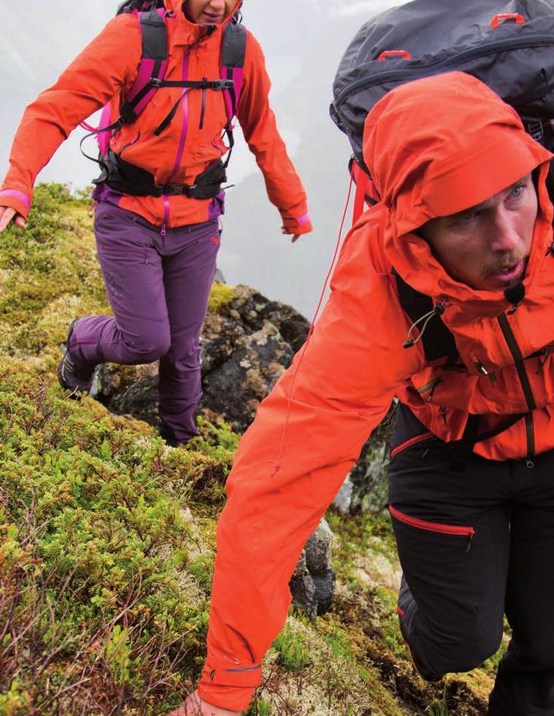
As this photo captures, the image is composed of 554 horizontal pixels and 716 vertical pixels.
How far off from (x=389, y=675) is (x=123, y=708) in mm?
3226

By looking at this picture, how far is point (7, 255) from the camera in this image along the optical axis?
38.2 feet

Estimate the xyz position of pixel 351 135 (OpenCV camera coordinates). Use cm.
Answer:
(41, -122, 356)

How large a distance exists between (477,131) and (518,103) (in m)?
0.75

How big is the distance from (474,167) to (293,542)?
193 cm

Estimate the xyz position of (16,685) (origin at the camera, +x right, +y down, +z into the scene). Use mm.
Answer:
(-920, 1162, 2311)

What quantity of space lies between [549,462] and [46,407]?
385 cm

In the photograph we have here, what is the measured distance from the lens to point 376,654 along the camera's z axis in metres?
5.44

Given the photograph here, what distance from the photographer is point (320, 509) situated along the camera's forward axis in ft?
10.8

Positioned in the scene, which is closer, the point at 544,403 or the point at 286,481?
the point at 286,481

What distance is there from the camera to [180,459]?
5582 mm

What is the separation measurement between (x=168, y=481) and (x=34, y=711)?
2920mm

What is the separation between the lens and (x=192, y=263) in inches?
265

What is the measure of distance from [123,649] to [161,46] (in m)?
4.88

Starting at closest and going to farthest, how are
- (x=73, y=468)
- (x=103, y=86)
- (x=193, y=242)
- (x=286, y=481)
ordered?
(x=286, y=481) < (x=73, y=468) < (x=103, y=86) < (x=193, y=242)

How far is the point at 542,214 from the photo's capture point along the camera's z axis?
3.16 m

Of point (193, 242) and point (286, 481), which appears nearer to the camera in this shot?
point (286, 481)

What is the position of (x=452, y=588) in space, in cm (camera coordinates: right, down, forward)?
(116, 153, 418)

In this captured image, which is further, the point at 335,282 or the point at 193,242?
the point at 193,242

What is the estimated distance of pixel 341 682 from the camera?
412cm

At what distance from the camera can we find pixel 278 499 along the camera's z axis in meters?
3.14

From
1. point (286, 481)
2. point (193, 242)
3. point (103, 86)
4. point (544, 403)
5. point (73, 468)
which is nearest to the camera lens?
point (286, 481)

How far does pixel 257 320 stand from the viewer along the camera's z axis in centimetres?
1034
